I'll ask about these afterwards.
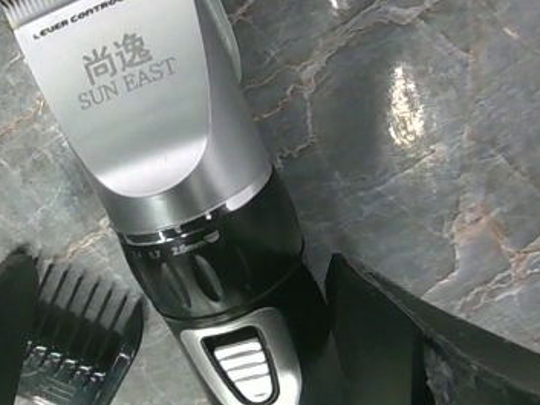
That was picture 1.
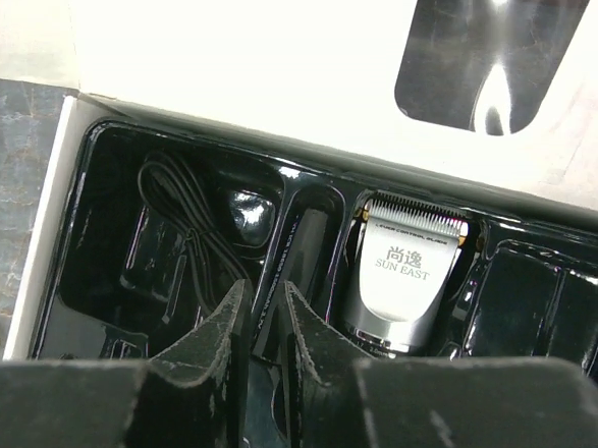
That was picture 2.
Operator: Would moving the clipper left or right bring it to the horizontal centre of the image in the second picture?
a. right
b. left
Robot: b. left
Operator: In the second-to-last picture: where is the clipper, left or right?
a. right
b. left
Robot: b. left
